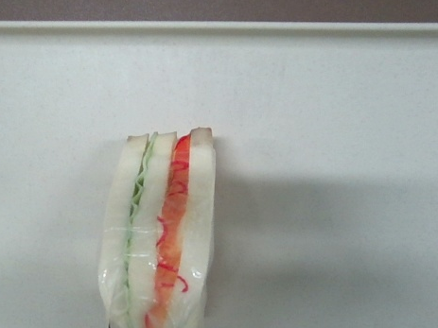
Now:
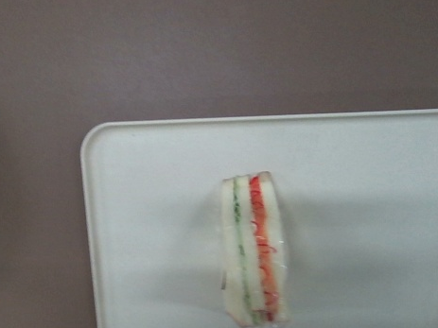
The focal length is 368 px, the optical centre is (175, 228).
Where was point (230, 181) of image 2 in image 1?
[138, 140]
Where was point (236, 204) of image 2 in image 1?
[140, 182]
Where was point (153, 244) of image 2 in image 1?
[16, 239]
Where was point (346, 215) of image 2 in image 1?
[324, 206]
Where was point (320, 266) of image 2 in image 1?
[278, 284]
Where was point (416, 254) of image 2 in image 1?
[427, 272]
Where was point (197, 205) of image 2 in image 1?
[83, 179]
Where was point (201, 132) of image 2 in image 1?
[88, 52]
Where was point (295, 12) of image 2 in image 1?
out of view
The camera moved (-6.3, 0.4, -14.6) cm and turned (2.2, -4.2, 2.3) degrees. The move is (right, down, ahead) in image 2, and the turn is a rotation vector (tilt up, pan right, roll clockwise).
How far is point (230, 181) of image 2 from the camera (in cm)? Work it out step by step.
Same point in image 1: (138, 140)
Lens distortion: small
Without the rotation = (138, 140) rotated by (-2.2, 4.2, -2.3) degrees = (162, 156)
Shift in x = 162 - 230 = -68 px
Pixels from centre = 162 - 175 = -13 px
Depth = (focal length × move right - pixels from centre × move ahead) / shift = (368 × (-6.3) - (-13) × (-14.6)) / (-68) = (-2318.4 - 189.8) / (-68) = -2508.2 / (-68) = 36.9 cm
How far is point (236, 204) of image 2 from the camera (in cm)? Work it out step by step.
Same point in image 1: (140, 182)
Lens distortion: small
Without the rotation = (140, 182) rotated by (-2.2, 4.2, -2.3) degrees = (166, 197)
Shift in x = 166 - 236 = -70 px
Pixels from centre = 166 - 175 = -9 px
Depth = (focal length × move right - pixels from centre × move ahead) / shift = (368 × (-6.3) - (-9) × (-14.6)) / (-70) = (-2318.4 - 131.4) / (-70) = -2449.8 / (-70) = 35.0 cm
